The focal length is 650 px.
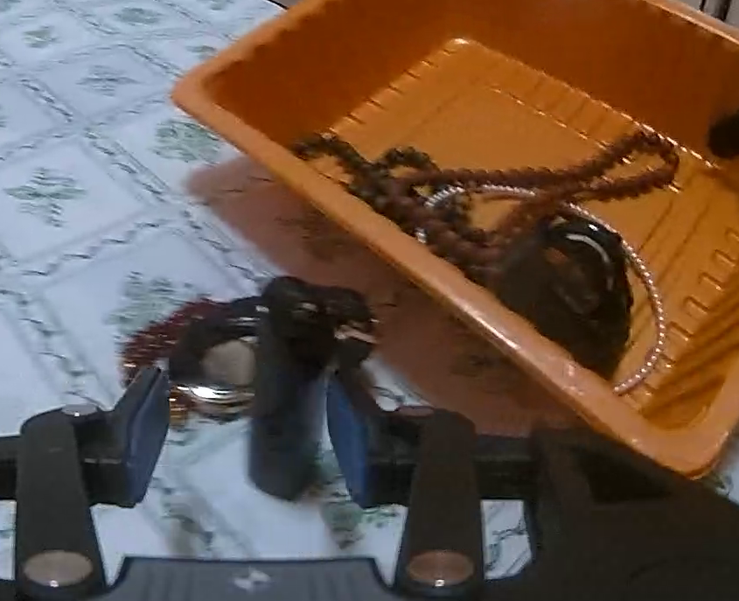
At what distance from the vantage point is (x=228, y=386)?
22.5cm

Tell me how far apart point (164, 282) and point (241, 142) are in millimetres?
66

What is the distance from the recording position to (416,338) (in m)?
0.262

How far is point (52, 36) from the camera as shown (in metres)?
0.425

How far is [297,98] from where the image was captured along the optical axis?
32.4cm

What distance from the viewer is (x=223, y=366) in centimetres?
22.7

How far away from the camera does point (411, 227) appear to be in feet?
0.888

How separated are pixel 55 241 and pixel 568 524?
258mm

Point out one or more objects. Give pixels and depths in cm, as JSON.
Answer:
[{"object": "orange plastic tray", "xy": [732, 308], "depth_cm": 22.8}, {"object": "black-strapped watch", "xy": [286, 414], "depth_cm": 17.2}]

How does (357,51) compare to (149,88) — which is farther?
(149,88)

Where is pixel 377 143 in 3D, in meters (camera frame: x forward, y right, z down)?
(0.335, 0.005, -0.081)

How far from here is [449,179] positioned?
0.995 ft

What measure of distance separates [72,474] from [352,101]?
0.304m

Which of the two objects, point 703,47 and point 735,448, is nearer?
point 735,448

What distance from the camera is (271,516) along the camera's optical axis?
19.3 cm

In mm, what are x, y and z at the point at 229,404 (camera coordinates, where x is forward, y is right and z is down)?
(222, -48, 37)

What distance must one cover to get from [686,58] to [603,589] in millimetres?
302

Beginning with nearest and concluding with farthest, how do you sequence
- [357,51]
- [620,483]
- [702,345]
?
[620,483] < [702,345] < [357,51]
